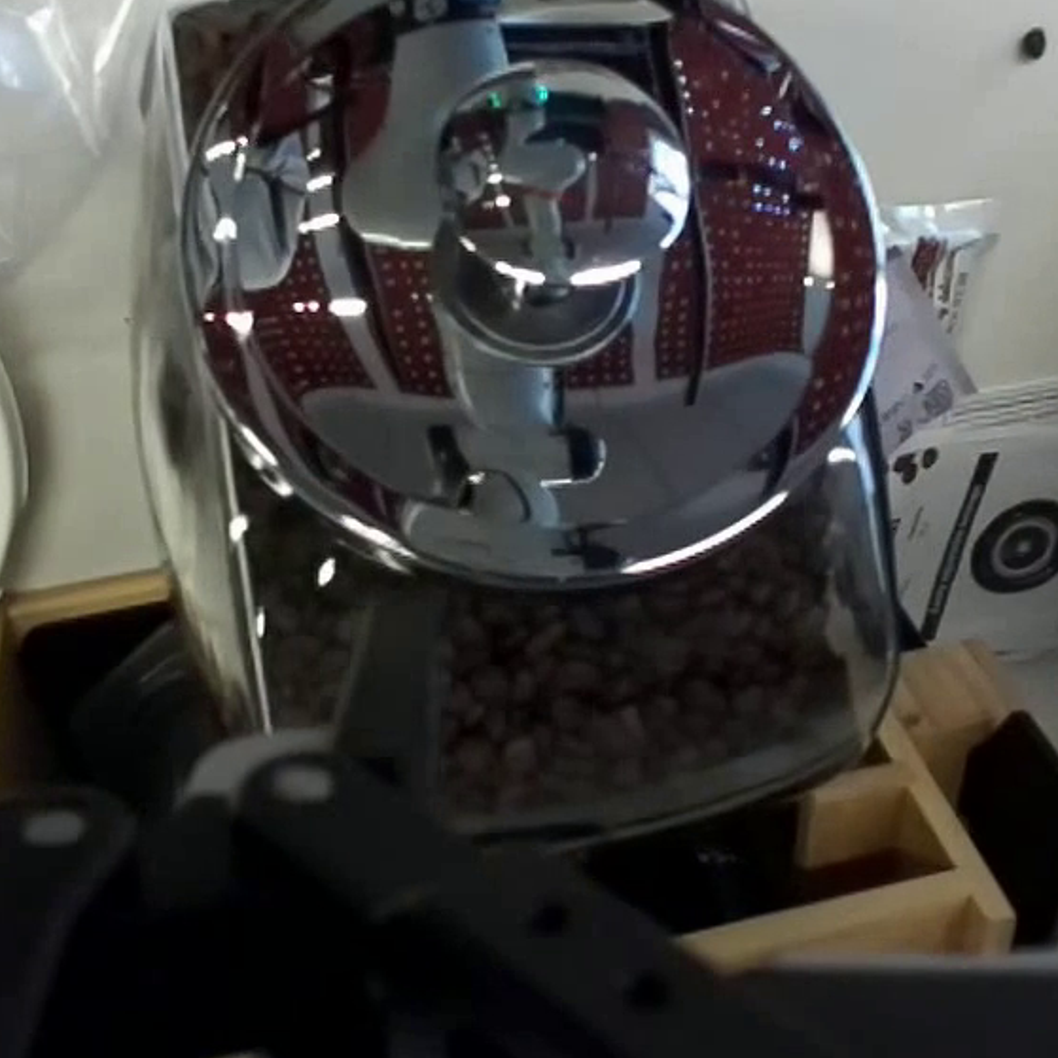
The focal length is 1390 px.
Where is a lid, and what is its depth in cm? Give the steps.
Location: (536, 284)
Edges: (192, 282), (874, 237)
Apparent size = sqrt((874 - 192)^2 + (282 - 237)^2) = 683 px
Actual size ≈ 12.2 cm
Depth = focal length * actual size / apparent size = 1390 * 12.2 / 683 = 24.8 cm
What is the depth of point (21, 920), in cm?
9.7
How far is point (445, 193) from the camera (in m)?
0.233
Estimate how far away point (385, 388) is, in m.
0.233
